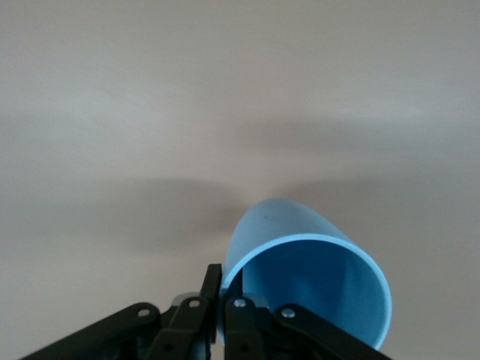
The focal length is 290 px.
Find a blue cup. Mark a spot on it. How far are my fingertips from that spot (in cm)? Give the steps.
Where the fingertips would meet: at (224, 293), depth ~ 16.4 cm
Blue cup: at (315, 289), depth ~ 18.7 cm
Forward = object depth - fingertip depth = 18.7 - 16.4 = 2.3 cm
Right of the fingertips ~ 5.7 cm
Down from the fingertips ~ 0.7 cm
Distance = sqrt(forward**2 + right**2 + down**2) = sqrt(2.3**2 + 5.7**2 + 0.7**2) = 6.2 cm
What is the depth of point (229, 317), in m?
0.110
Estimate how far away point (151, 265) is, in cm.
29.6
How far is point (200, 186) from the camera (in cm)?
28.3
